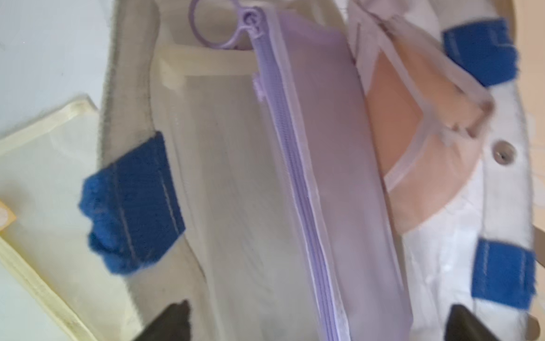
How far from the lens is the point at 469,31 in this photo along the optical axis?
0.153 m

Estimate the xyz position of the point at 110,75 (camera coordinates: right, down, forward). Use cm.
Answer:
(-4.7, -2.7, 9.9)

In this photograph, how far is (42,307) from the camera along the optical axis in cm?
32.5

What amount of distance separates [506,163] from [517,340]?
10.5 cm

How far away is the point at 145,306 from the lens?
0.384ft

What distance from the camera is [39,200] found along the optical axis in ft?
1.016

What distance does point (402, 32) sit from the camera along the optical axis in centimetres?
17.3

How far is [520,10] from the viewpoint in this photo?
28.1 cm

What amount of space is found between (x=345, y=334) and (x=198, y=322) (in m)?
0.081

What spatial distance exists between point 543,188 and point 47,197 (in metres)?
0.559

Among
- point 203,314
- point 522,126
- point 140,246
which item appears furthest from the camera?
point 522,126

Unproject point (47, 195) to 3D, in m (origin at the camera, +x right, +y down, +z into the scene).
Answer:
(-0.193, 0.018, 0.310)

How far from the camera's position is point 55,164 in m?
0.307

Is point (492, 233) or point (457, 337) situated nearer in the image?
point (457, 337)

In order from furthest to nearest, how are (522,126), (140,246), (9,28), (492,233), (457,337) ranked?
(9,28) → (492,233) → (522,126) → (140,246) → (457,337)

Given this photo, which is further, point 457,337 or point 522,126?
point 522,126

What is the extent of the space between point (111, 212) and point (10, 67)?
0.870ft

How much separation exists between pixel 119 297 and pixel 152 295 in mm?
256

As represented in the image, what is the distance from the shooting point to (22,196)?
306 millimetres

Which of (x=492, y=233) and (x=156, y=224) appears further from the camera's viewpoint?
(x=492, y=233)

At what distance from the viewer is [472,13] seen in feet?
0.479

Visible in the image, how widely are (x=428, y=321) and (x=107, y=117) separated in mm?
251

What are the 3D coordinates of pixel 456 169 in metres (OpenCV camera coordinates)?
(0.115, -0.001, 0.180)
